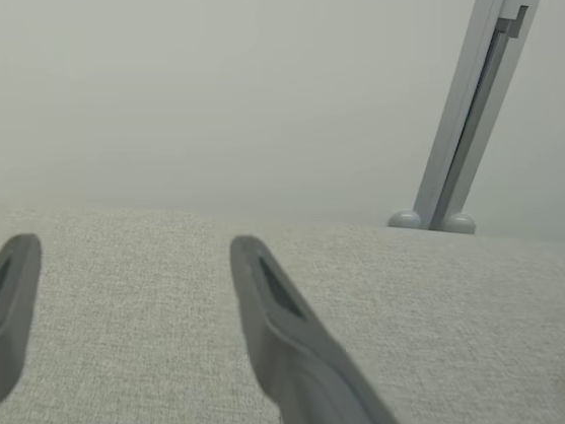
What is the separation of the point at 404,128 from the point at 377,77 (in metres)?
0.07

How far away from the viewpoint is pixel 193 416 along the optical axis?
0.702 feet

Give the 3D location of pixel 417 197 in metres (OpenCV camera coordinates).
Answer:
(0.173, -0.020, 0.727)

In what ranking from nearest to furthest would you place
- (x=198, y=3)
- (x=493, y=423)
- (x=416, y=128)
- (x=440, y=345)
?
(x=493, y=423), (x=440, y=345), (x=198, y=3), (x=416, y=128)

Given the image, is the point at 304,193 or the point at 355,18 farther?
the point at 304,193

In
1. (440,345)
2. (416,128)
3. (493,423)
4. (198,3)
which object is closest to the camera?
(493,423)

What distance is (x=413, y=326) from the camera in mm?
297

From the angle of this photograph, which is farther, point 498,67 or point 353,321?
point 498,67

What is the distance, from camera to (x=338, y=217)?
73.0 cm

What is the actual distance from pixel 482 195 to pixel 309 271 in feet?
1.54

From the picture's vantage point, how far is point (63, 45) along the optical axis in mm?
592

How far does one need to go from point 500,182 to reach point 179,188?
416 millimetres

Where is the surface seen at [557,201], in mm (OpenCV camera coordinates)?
(345, -14, 745)

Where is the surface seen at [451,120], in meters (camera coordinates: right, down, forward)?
(0.201, -0.113, 0.681)

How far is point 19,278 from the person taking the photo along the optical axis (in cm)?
7.7

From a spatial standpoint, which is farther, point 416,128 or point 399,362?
point 416,128

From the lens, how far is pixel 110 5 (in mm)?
576

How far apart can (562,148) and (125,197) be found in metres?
0.56

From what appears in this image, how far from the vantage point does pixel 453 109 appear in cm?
67.5

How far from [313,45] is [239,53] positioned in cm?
8.7

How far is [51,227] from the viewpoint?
0.34m

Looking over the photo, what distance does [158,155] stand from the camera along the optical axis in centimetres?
67.2

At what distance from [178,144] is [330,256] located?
37.4 centimetres
